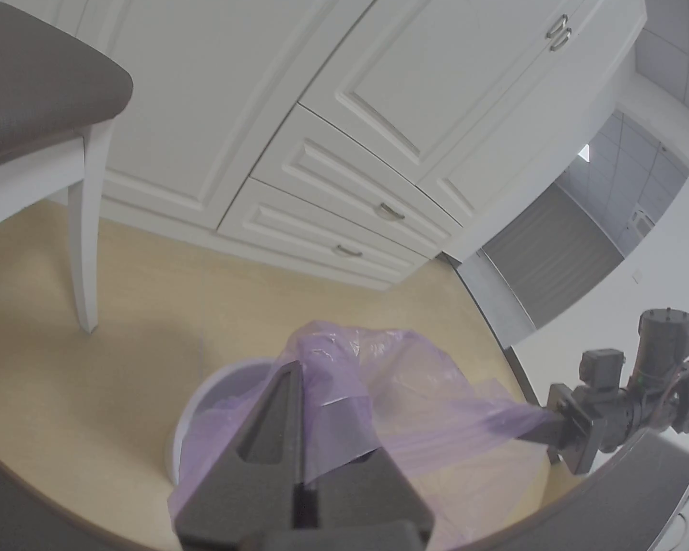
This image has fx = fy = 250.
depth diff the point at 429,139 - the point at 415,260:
-0.451 meters
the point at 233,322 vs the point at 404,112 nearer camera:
the point at 404,112
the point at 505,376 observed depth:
1.785 meters
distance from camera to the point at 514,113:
0.538 meters
